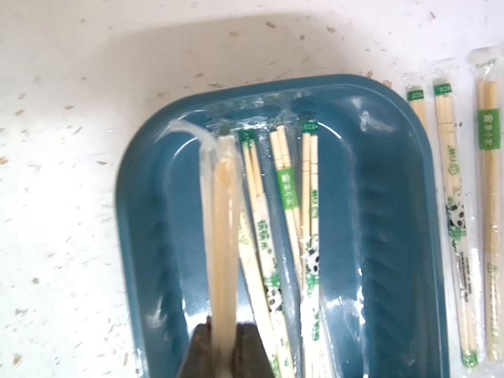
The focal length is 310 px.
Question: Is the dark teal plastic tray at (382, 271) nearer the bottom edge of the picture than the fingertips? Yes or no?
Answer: no

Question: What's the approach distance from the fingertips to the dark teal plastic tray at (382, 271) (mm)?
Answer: 97

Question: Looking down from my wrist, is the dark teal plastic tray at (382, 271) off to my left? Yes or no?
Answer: no

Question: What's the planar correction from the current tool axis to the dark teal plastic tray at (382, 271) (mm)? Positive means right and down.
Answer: [106, 72]

